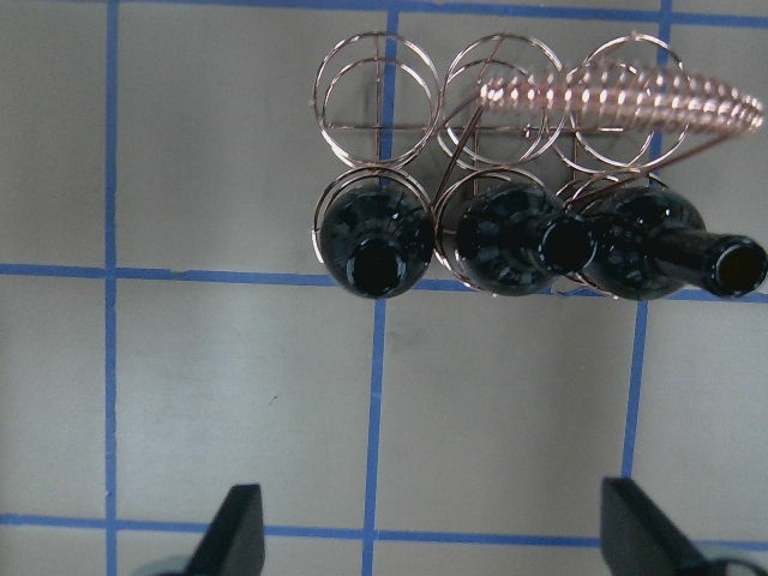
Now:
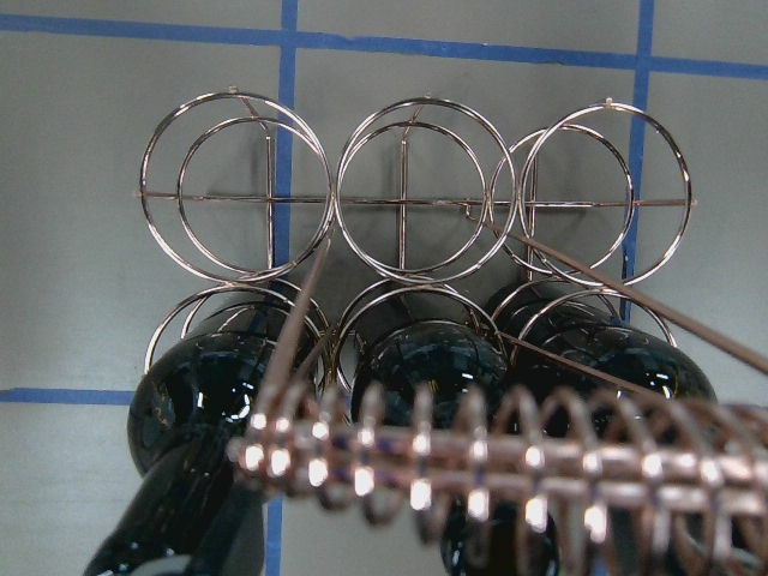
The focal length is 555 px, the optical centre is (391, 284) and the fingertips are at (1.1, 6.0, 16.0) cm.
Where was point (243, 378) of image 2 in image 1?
[391, 207]
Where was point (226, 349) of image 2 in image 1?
[374, 191]
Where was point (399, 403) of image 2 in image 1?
[488, 228]
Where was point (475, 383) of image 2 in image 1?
[543, 213]
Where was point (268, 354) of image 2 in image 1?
[401, 197]
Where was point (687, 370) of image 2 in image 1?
[690, 211]
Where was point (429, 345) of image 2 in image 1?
[507, 189]
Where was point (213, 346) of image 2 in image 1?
[364, 190]
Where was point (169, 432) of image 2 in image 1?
[354, 237]
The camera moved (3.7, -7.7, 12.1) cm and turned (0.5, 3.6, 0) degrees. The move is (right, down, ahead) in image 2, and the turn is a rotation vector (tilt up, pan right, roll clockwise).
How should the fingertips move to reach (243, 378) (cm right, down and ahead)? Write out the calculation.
In image 1: (391, 207)
Lens distortion: small
Without the rotation = (391, 207) rotated by (-0.5, -3.6, 0) degrees = (356, 212)
Parallax in y = 212 − 378 = -166 px
Pixels from centre = 212 − 284 = -72 px
Depth = (focal length × move down − pixels from centre × move ahead) / parallax = (555 × (-7.7) − (-72) × 12.1) / (-166) = (-4273.5 − (-871.2)) / (-166) = -3402.3 / (-166) = 20.5 cm
Right of the camera = (x − centre x) × depth / focal length = (243 − 391) × 20.5 / 555 = -5.5 cm
Down from the camera = (y − centre y) × depth / focal length = (378 − 284) × 20.5 / 555 = 3.5 cm
Offset = (right, down, depth) − fingertips = (-5.5, 3.5, 20.5) − (1.1, 6.0, 16.0) = (-6.6, -2.5, 4.5) cm
Would the fingertips close on that exact spot? no
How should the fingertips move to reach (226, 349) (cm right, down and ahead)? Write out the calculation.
In image 1: (374, 191)
Lens distortion: small
Without the rotation = (374, 191) rotated by (-0.5, -3.6, 0) degrees = (339, 196)
Parallax in y = 196 − 349 = -153 px
Pixels from centre = 196 − 284 = -88 px
Depth = (focal length × move down − pixels from centre × move ahead) / parallax = (555 × (-7.7) − (-88) × 12.1) / (-153) = (-4273.5 − (-1064.8)) / (-153) = -3208.7 / (-153) = 21.0 cm
Right of the camera = (x − centre x) × depth / focal length = (226 − 391) × 21.0 / 555 = -6.2 cm
Down from the camera = (y − centre y) × depth / focal length = (349 − 284) × 21.0 / 555 = 2.5 cm
Offset = (right, down, depth) − fingertips = (-6.2, 2.5, 21.0) − (1.1, 6.0, 16.0) = (-7.3, -3.5, 5.0) cm
Would the fingertips close on that exact spot? no
